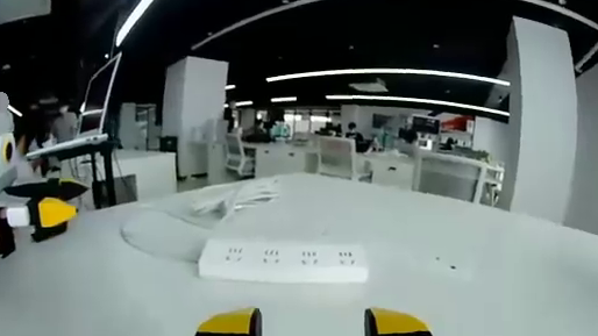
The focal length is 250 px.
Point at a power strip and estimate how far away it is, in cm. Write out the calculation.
Location: (283, 261)
Opposite edges: (282, 283), (284, 242)
Size in the image = sqrt((284 - 282)^2 + (283 - 242)^2) = 41 px
Real size ≈ 5.0 cm
Distance from the camera = focal length * real size / size in the image = 250 * 5.0 / 41 = 30.5 cm
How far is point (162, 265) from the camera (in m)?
0.294
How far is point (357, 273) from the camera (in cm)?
28.6
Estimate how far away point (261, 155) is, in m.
2.960
